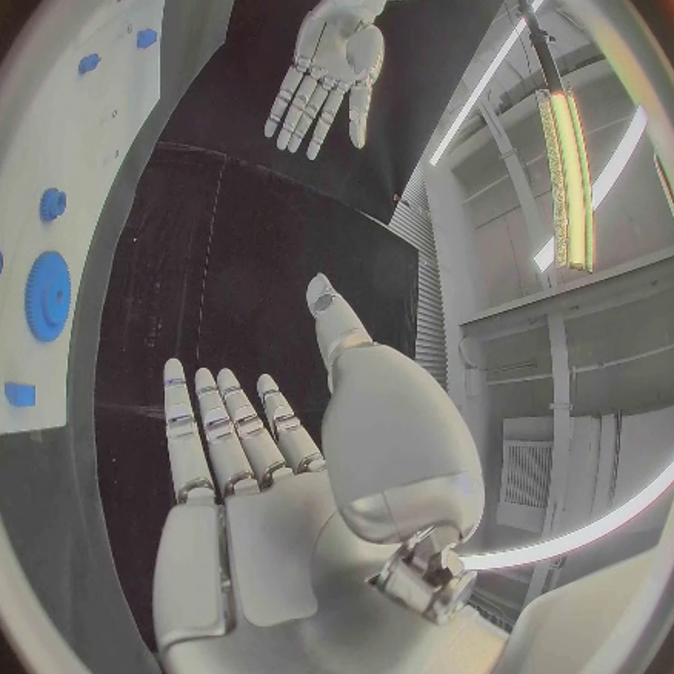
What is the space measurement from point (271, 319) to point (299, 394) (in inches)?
10.33

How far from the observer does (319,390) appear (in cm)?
85.8

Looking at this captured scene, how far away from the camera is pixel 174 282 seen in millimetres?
595

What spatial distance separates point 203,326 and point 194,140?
635mm

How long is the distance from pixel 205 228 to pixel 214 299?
0.764 feet

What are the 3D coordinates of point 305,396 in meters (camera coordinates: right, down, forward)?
(-0.128, 0.192, 0.823)

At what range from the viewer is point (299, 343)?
832 mm

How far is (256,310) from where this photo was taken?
74.8 centimetres

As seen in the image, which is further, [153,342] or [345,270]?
[345,270]

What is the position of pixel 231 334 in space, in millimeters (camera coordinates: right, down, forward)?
(-379, -9, 693)

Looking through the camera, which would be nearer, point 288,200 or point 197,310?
point 197,310

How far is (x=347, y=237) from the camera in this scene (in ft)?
3.235

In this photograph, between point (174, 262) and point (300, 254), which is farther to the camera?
point (300, 254)

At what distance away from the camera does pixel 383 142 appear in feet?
2.853

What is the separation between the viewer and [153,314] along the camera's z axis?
546 mm

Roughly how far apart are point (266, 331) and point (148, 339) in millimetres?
440

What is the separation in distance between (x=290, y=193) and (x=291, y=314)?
0.456 m

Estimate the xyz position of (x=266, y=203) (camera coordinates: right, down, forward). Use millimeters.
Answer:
(-296, -458, 795)

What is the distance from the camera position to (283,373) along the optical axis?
78.7 cm

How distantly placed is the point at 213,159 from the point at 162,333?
0.609 metres

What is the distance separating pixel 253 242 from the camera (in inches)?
29.73
